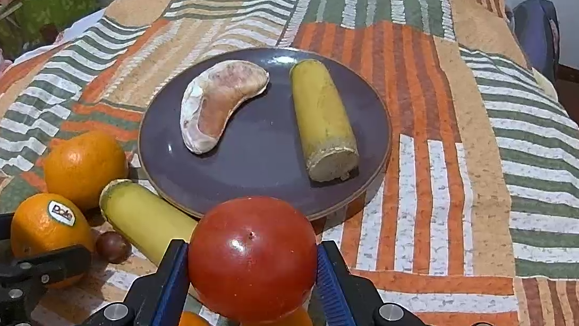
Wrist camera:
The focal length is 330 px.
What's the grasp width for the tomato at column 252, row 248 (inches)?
approximately 1.7 inches
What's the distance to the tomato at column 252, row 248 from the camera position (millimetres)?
approximately 102 millimetres
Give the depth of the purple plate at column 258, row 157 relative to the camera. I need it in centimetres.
approximately 24.3 centimetres
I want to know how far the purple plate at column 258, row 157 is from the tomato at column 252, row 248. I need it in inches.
approximately 5.7 inches
